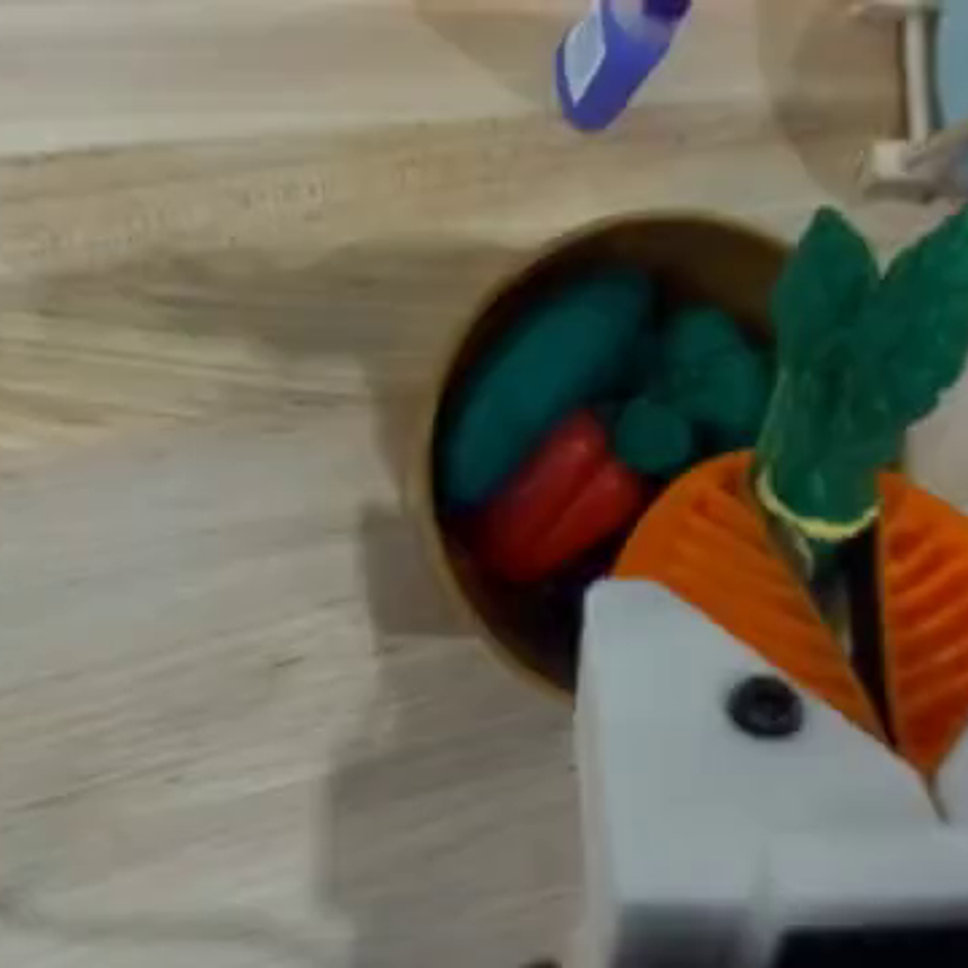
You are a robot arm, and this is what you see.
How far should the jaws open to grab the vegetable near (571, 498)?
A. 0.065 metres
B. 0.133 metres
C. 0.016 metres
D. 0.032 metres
D.
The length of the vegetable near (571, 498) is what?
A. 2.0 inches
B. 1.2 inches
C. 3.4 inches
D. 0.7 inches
A.
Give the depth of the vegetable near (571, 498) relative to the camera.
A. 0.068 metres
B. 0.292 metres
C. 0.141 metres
B.
